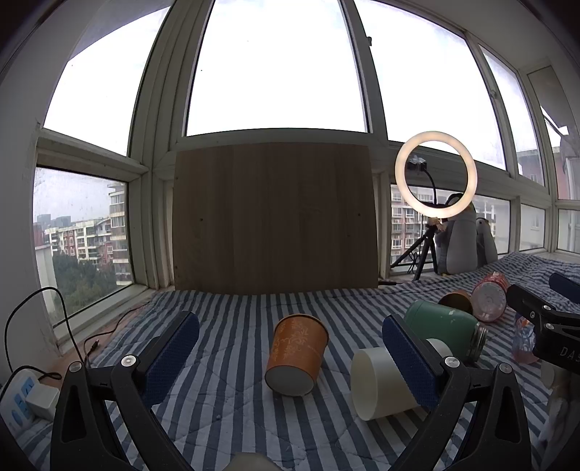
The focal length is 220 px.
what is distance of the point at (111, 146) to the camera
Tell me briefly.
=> The distance between the lens and the point at (111, 146) is 43.0 centimetres.
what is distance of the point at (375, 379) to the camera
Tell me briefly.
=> The distance between the lens and the point at (375, 379) is 15.1 centimetres.
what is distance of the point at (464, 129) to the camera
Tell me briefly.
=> The distance between the lens and the point at (464, 129) is 66.9 centimetres.
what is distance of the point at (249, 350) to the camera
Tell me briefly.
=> The distance between the lens and the point at (249, 350) is 29.8 centimetres.
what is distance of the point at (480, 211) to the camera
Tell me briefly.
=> The distance between the lens and the point at (480, 211) is 72.6 centimetres.
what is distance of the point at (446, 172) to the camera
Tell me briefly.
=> The distance between the lens and the point at (446, 172) is 60.5 centimetres.
